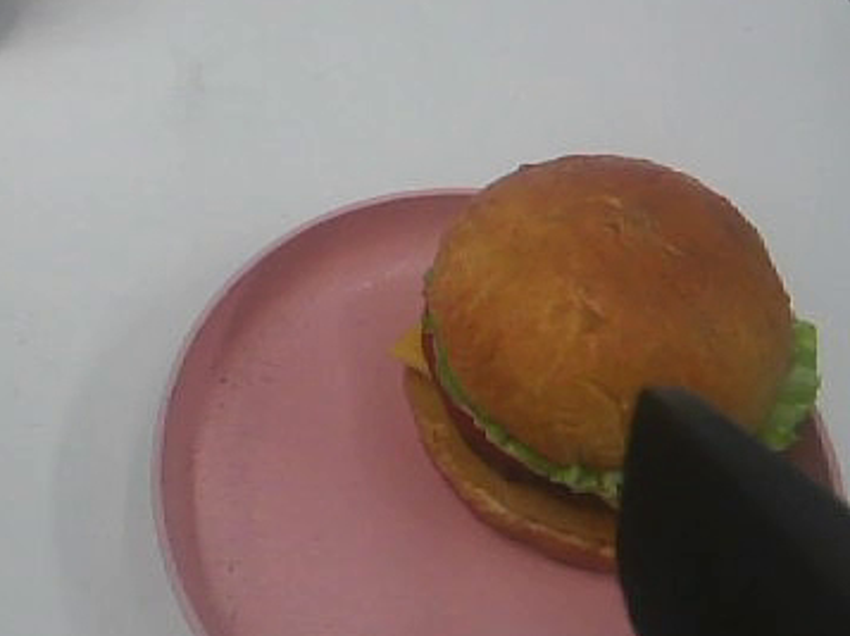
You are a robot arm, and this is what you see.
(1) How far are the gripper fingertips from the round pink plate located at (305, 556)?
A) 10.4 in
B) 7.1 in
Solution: A
